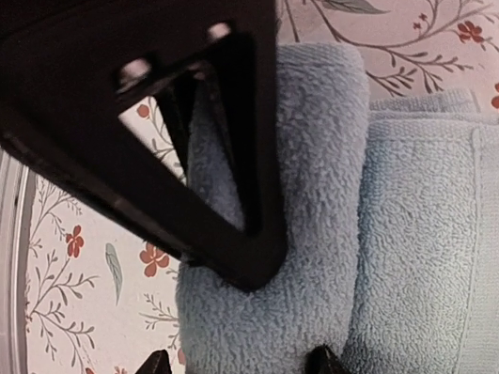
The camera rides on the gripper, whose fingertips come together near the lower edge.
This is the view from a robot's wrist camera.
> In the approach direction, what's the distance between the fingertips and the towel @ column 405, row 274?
11 millimeters
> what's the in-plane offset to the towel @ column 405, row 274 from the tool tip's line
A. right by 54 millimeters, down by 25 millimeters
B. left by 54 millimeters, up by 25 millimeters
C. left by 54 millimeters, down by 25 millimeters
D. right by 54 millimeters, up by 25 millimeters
D. right by 54 millimeters, up by 25 millimeters
